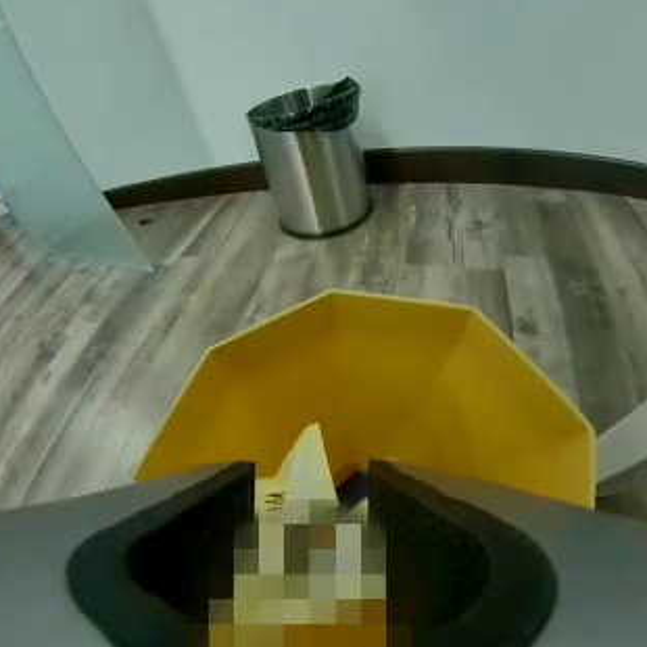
> Planning a pinch grasp: is the trash can at pixel [312, 163] narrower than the 40 cm finger gap?
Yes
